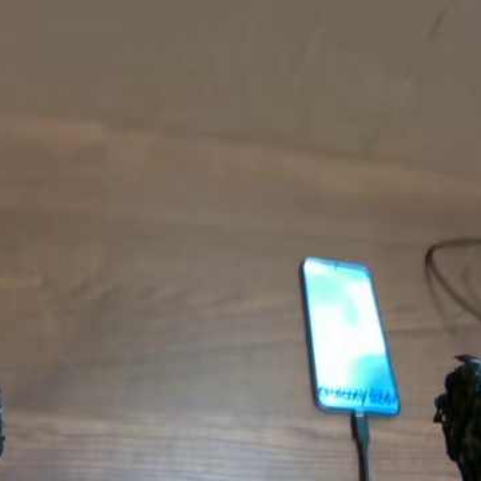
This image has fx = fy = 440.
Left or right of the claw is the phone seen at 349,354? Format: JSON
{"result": "right"}
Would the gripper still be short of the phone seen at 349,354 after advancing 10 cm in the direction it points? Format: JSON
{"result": true}
